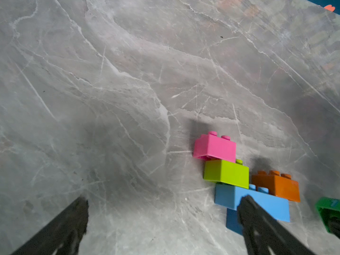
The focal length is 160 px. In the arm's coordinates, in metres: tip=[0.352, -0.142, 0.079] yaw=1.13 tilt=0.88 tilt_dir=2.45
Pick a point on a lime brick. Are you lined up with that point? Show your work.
Lime brick: at (226, 174)
Where the gripper would land, going straight down: (147, 195)
Error right in the image: about 0.069 m
Error up in the image: about 0.018 m
Image right, in the arm's axes = (cos(yaw), sin(yaw)) = (cos(1.13), sin(1.13)) = (0.427, 0.904)
Image up, in the arm's axes = (-sin(yaw), cos(yaw)) = (-0.904, 0.427)
Move = error right * image right + error up * image up = 0.069 * (0.427, 0.904) + 0.018 * (-0.904, 0.427) = (0.013, 0.070) m
New position = tip + move = (0.352, -0.142) + (0.013, 0.070) = (0.365, -0.072) m
Length of the move = sqrt(0.013^2 + 0.070^2) = 0.071 m
Lined up (within 0.02 m)? 0.071 >= 0.02, so no
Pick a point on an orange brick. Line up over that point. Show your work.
Orange brick: at (277, 186)
Where the gripper would land, going straight down: (147, 195)
Error right in the image: about 0.125 m
Error up in the image: about 0.007 m
Image right, in the arm's axes = (cos(yaw), sin(yaw)) = (cos(1.13), sin(1.13)) = (0.427, 0.904)
Image up, in the arm's axes = (-sin(yaw), cos(yaw)) = (-0.904, 0.427)
Move = error right * image right + error up * image up = 0.125 * (0.427, 0.904) + 0.007 * (-0.904, 0.427) = (0.047, 0.116) m
New position = tip + move = (0.352, -0.142) + (0.047, 0.116) = (0.399, -0.026) m
Length of the move = sqrt(0.047^2 + 0.116^2) = 0.125 m
Lined up already (within 0.02 m)? 0.125 >= 0.02, so no
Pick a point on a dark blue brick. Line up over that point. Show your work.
Dark blue brick: at (232, 220)
Where the gripper would land, going straight down: (147, 195)
Error right in the image: about 0.087 m
Error up in the image: about -0.023 m
Image right, in the arm's axes = (cos(yaw), sin(yaw)) = (cos(1.13), sin(1.13)) = (0.427, 0.904)
Image up, in the arm's axes = (-sin(yaw), cos(yaw)) = (-0.904, 0.427)
Move = error right * image right + error up * image up = 0.087 * (0.427, 0.904) + (-0.023) * (-0.904, 0.427) = (0.058, 0.069) m
New position = tip + move = (0.352, -0.142) + (0.058, 0.069) = (0.410, -0.073) m
Length of the move = sqrt(0.058^2 + 0.069^2) = 0.090 m
Lined up already (within 0.02 m)? 0.090 >= 0.02, so no
